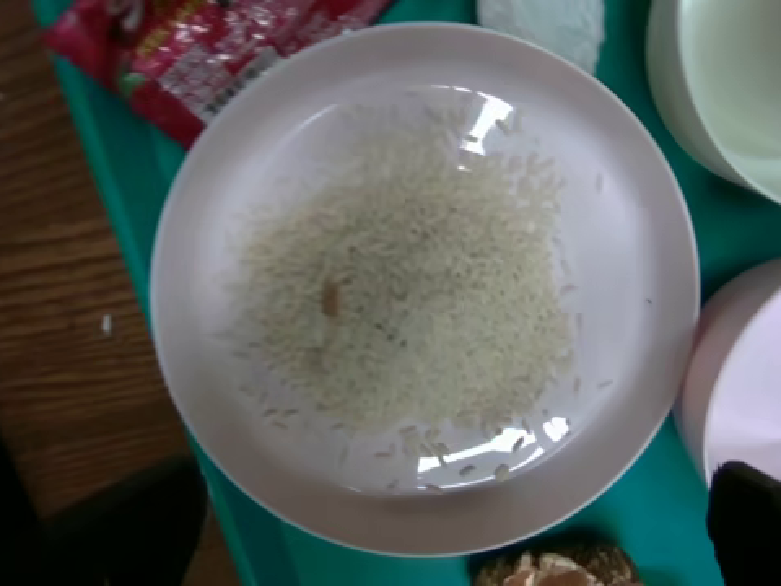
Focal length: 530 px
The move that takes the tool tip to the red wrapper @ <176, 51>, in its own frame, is 0.082 meters left, 0.069 meters up and 0.098 meters forward.
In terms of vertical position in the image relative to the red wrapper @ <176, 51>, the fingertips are further down.
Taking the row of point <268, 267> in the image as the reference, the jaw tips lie below it.
